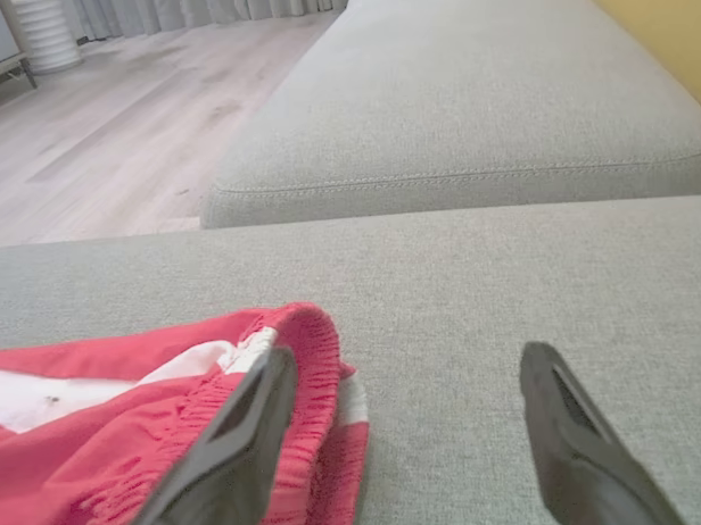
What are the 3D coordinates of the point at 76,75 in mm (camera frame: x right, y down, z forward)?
(-1356, -924, 2999)

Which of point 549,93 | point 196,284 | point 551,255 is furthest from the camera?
point 549,93

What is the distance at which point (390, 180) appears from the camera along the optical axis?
553 millimetres

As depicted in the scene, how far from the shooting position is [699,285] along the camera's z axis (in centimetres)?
27.0

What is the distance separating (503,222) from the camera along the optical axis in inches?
14.57

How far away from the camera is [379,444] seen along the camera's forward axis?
215mm

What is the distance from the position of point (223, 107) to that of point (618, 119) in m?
1.765

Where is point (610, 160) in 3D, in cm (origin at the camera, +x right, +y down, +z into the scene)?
(23.9, -9.4, 50.8)

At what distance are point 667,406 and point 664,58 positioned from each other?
2.490 feet

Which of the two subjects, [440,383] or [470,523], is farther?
[440,383]

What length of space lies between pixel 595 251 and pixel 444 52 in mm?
522

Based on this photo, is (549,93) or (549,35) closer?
(549,93)

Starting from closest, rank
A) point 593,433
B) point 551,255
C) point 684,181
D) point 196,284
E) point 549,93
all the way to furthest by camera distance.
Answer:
1. point 593,433
2. point 551,255
3. point 196,284
4. point 684,181
5. point 549,93

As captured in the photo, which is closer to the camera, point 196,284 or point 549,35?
point 196,284

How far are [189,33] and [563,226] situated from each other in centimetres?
359.6

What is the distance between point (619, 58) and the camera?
0.694m

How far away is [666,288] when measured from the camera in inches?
10.72

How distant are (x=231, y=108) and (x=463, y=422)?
1.998 m

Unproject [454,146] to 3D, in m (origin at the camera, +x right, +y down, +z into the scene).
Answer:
(0.102, -0.113, 0.555)

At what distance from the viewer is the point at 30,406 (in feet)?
0.829

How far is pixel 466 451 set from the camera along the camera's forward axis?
20.5 centimetres

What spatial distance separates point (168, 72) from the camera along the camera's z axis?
2738mm

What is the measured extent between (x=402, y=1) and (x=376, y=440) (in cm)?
109.0
